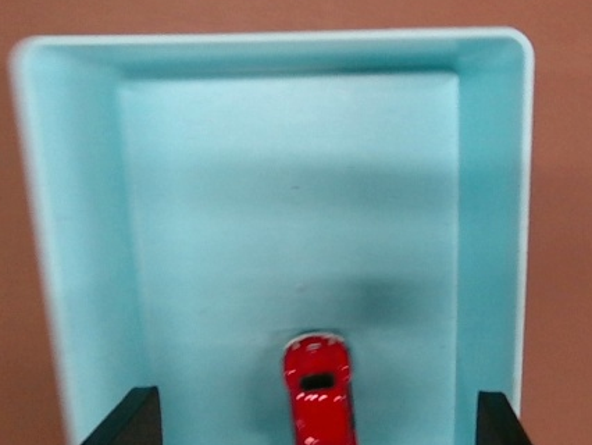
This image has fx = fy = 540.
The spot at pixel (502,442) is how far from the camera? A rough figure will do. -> About 12 centimetres.
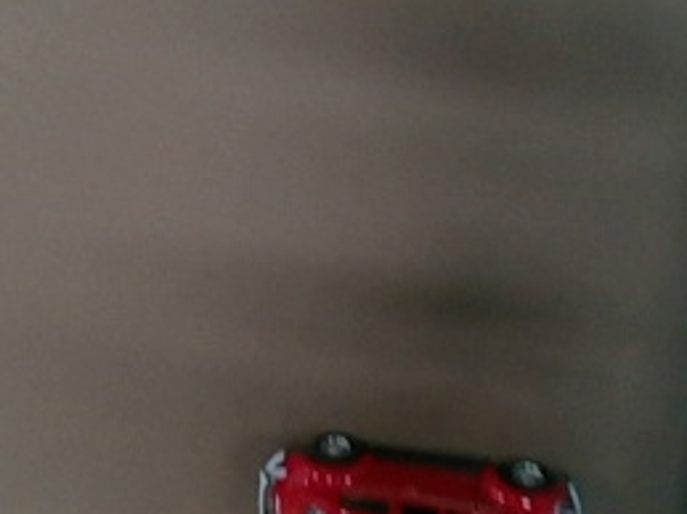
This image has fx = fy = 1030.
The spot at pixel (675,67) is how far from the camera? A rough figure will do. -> About 31 centimetres.
